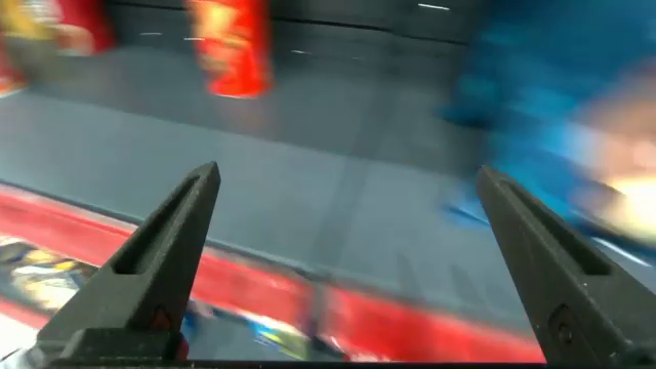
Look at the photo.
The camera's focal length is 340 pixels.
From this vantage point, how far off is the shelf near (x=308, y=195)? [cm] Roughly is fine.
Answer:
28 centimetres
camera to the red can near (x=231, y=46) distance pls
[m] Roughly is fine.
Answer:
0.36 metres
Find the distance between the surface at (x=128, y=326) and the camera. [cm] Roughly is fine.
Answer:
6 centimetres
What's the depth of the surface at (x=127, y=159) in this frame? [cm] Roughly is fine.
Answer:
32 centimetres
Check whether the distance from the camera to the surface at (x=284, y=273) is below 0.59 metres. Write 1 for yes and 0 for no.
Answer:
1
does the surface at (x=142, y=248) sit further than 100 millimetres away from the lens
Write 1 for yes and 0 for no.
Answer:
0
